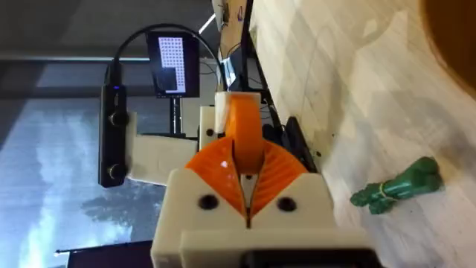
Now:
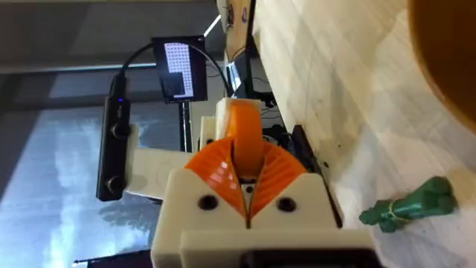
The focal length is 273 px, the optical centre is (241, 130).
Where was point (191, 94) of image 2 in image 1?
[183, 90]
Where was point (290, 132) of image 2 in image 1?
[284, 124]
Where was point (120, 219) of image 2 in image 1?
[102, 214]
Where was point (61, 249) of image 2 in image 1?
[38, 242]
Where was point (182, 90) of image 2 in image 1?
[174, 86]
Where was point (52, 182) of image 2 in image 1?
[35, 172]
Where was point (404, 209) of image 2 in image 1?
[394, 188]
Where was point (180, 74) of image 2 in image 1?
[173, 69]
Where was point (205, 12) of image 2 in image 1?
[199, 11]
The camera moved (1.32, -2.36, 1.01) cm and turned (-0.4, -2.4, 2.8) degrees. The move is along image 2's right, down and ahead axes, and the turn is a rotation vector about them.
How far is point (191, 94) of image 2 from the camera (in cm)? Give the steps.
In image 1: (183, 90)
Lens distortion: small
Corrected for the turn = (183, 90) rotated by (0.4, 2.4, -2.8) degrees = (193, 91)
Disparity in y = 91 - 94 = -3 px, too small to triangulate
Depth: about 211.0 cm
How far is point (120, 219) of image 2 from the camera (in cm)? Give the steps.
In image 1: (102, 214)
Lens distortion: small
Corrected for the turn = (102, 214) rotated by (0.4, 2.4, -2.8) degrees = (120, 217)
Disparity in y = 217 - 219 = -2 px, too small to triangulate
Depth: about 221.1 cm
